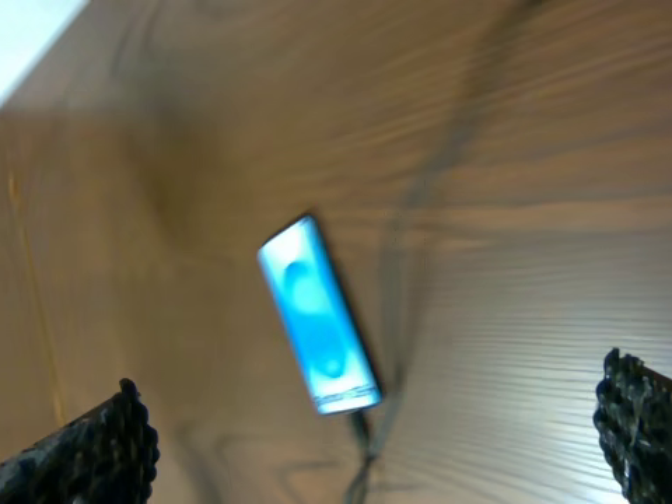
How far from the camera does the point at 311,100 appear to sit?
350 millimetres

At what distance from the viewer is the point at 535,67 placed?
0.238m

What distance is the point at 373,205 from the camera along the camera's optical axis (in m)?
0.327

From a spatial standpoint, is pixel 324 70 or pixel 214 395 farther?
pixel 214 395

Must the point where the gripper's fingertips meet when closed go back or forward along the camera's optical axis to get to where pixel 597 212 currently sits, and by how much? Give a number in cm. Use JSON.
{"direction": "forward", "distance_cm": 13.4}

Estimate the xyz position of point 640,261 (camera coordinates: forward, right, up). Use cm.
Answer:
(21.9, 15.3, -0.5)

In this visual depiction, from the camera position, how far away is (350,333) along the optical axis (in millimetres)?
354

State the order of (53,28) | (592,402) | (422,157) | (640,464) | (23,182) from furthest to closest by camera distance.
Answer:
(23,182)
(53,28)
(422,157)
(592,402)
(640,464)

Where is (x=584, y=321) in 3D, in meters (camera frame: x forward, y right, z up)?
(0.242, 0.137, -0.038)

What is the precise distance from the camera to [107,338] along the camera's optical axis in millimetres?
725

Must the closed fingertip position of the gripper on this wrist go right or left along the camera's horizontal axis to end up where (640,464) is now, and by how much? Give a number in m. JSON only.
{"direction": "right", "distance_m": 0.046}

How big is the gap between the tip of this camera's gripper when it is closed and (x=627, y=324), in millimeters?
198

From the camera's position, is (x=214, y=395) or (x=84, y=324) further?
(x=84, y=324)

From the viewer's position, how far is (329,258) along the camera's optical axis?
1.199 feet

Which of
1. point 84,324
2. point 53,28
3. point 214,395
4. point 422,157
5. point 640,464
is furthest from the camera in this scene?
point 84,324

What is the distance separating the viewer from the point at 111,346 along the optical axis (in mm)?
718

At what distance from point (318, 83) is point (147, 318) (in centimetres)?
42.0

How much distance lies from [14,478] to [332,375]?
1.045 ft

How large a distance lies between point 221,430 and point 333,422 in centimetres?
19.7

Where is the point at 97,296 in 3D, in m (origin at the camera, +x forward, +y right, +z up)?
(0.722, -0.370, -0.068)

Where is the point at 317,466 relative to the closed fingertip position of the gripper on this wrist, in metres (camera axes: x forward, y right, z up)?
(0.331, -0.022, -0.167)

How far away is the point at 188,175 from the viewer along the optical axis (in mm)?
485

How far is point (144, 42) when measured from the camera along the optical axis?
0.498 m

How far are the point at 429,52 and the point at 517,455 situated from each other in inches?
10.25

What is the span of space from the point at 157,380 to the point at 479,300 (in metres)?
0.500

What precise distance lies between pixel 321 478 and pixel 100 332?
488mm
